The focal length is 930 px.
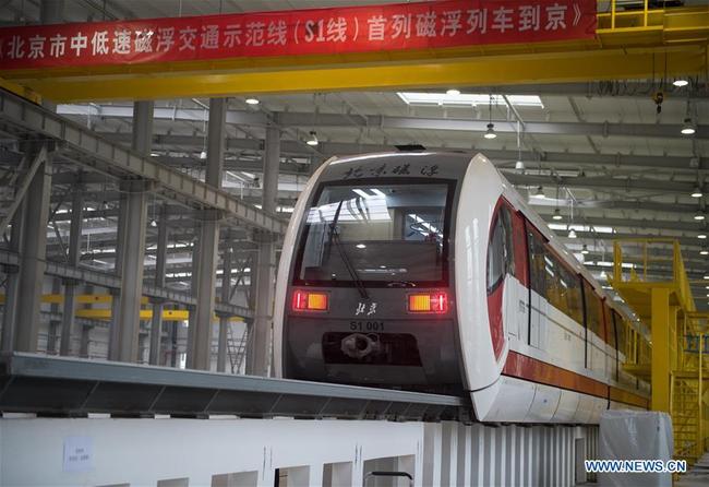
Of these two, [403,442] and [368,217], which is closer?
[403,442]

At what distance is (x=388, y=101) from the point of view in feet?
81.6

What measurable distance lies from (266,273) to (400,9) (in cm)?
1477

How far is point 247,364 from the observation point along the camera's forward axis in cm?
2817

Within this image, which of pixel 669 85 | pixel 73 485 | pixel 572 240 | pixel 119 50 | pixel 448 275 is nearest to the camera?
pixel 73 485

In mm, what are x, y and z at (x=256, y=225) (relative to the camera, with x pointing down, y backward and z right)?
(-479, -24625, -2597)

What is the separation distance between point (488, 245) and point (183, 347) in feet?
142

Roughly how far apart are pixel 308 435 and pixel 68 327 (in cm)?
2155

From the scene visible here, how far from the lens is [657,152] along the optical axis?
27.9m

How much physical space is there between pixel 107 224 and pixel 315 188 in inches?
1193

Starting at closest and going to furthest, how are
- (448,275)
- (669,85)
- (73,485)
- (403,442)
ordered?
(73,485) < (403,442) < (448,275) < (669,85)

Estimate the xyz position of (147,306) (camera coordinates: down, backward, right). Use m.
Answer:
(2.84, -41.88, -9.35)

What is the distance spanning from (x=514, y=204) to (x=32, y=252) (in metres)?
9.38

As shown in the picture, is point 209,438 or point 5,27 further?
point 5,27

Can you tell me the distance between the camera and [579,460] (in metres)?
16.9

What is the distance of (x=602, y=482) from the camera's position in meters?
12.5

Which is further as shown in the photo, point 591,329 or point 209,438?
point 591,329

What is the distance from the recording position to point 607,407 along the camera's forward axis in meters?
16.8

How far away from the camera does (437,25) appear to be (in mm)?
12477

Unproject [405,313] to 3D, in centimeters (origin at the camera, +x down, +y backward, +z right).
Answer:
(67, -887, 49)

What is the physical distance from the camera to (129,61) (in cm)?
1388

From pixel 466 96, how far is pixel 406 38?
12033 mm

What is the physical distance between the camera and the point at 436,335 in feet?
28.6
